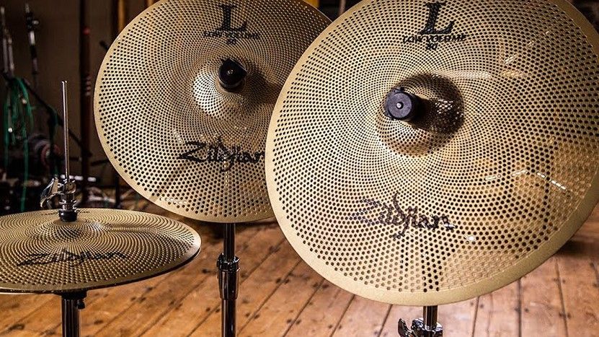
Question: how long is the thing, the zildjian logo at [67, 257]
A. 0.09 metres
B. 0.15 metres
Answer: B

Question: what depth is the zildjian logo at [67, 257] at
A. 1.29 metres
B. 2.05 metres
C. 3.25 metres
Answer: A

